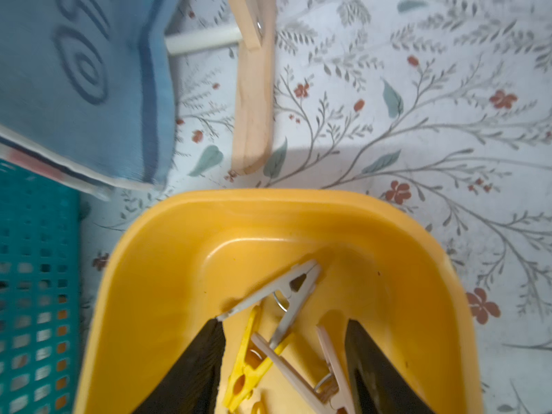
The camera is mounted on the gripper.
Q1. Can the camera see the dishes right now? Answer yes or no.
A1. No.

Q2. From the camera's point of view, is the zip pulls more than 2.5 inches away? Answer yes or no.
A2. Can't see any zip pulls.

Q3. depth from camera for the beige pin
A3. 5.9 inches.

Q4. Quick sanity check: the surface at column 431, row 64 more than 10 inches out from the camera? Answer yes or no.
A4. No.

